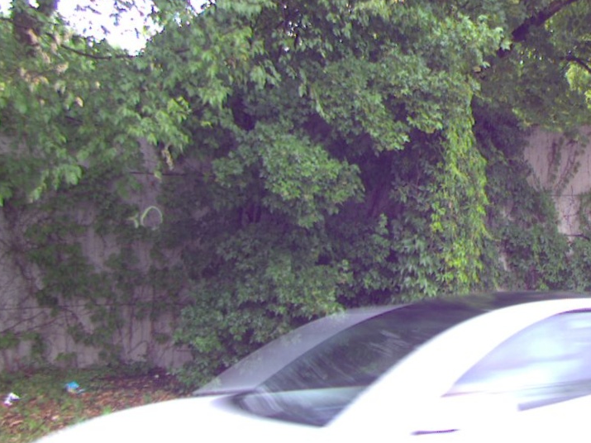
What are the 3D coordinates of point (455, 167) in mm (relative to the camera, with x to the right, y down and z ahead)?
(1538, -497, 7725)

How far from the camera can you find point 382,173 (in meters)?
8.52

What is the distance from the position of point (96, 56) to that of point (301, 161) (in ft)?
6.29

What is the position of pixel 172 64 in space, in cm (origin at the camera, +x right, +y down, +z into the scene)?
(-89, -111, 627)

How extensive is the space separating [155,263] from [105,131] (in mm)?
3440

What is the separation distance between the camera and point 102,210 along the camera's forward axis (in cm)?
980

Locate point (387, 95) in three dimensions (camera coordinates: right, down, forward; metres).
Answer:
(0.81, -1.06, 7.21)

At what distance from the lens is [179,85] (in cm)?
702

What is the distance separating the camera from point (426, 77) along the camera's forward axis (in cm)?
714

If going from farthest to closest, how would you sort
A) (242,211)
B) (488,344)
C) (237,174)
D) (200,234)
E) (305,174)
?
(200,234) → (242,211) → (237,174) → (305,174) → (488,344)

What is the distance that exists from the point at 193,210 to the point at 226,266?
1.62 meters

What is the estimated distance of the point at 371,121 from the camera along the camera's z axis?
22.8 feet

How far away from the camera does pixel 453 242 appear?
26.0 feet

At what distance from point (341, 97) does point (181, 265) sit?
9.45 ft

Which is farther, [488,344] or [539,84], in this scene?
[539,84]

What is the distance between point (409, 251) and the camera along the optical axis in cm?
799

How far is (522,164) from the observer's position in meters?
11.5

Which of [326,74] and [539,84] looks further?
[539,84]

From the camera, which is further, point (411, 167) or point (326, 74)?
point (411, 167)

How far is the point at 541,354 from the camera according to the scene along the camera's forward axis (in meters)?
4.17

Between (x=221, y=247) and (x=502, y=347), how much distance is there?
4.77 m

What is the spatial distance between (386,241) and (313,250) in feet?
2.34

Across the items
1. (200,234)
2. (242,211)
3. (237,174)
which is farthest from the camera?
(200,234)
